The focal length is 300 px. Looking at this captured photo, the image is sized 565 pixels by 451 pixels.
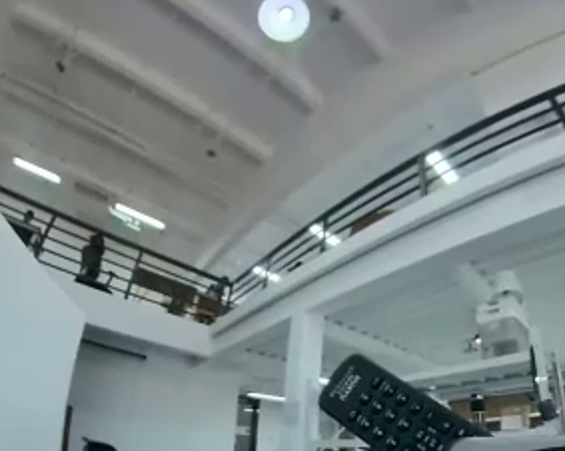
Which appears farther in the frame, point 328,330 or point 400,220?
point 328,330

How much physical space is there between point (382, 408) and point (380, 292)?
2.483 m

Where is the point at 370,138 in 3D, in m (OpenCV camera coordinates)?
(1.282, -1.407, 4.812)

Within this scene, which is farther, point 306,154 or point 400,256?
point 306,154

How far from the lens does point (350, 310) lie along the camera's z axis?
11.134ft

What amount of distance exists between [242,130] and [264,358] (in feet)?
13.187

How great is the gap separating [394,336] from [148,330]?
133.74 inches

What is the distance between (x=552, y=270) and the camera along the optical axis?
2.150m

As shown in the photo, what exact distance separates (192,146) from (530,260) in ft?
19.373

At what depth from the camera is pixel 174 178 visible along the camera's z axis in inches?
272.82

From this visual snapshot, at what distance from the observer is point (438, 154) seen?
2927 millimetres

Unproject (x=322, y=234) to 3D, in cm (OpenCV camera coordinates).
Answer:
(47.4, 10.0, 380.6)

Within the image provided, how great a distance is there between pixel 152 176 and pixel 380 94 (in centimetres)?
479.3

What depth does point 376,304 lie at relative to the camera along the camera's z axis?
3.177m

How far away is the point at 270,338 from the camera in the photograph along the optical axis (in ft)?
11.954

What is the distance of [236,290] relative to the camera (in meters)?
5.292

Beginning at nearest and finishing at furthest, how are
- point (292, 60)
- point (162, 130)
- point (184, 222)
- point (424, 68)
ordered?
1. point (424, 68)
2. point (292, 60)
3. point (162, 130)
4. point (184, 222)

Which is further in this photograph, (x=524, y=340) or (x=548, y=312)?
(x=548, y=312)

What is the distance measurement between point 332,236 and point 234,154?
11.148ft

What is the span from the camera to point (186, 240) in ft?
26.515

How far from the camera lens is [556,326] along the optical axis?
110.61 inches

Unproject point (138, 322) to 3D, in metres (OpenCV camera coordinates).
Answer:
(-1.991, 1.158, 4.107)

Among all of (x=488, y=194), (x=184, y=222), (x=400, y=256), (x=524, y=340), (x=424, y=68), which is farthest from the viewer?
(x=184, y=222)
